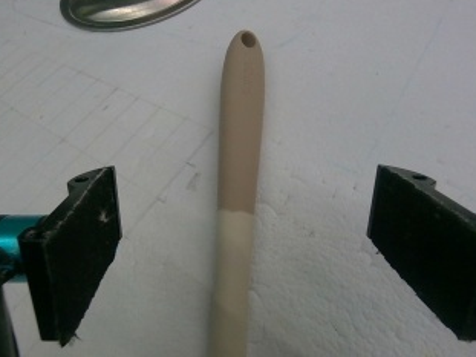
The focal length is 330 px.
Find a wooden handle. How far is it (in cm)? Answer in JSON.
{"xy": [242, 83], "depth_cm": 17.8}
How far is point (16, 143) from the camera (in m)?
0.204
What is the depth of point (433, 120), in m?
0.160
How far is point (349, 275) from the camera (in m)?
0.128
